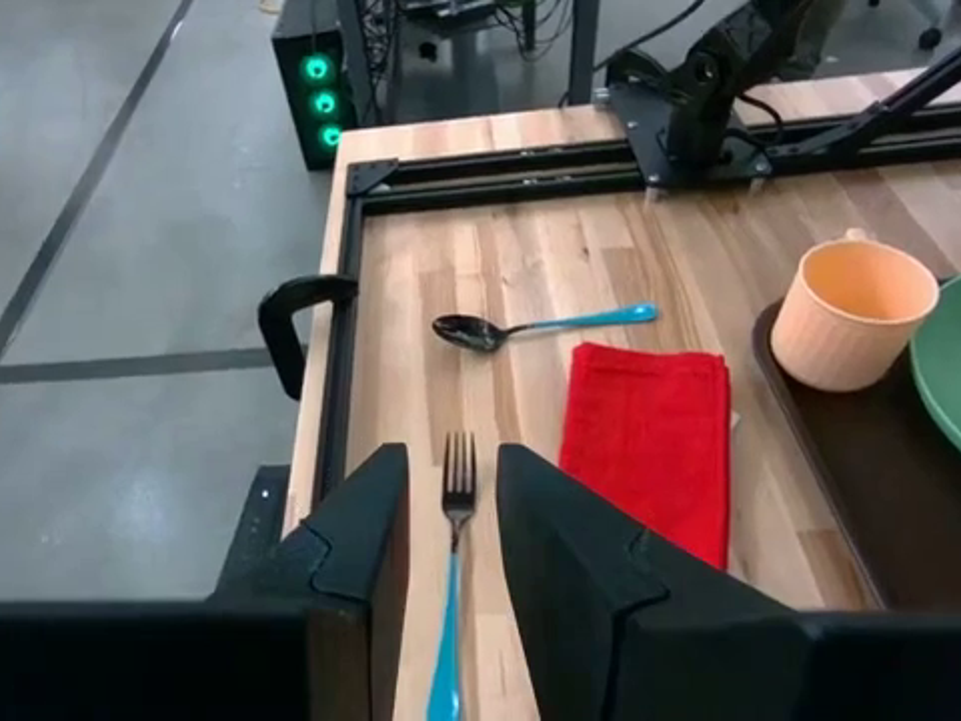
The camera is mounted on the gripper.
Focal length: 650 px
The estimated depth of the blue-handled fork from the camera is 0.515 m.
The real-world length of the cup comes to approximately 0.115 m.
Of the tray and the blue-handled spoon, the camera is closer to the tray.
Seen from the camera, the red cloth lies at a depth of 0.508 m.
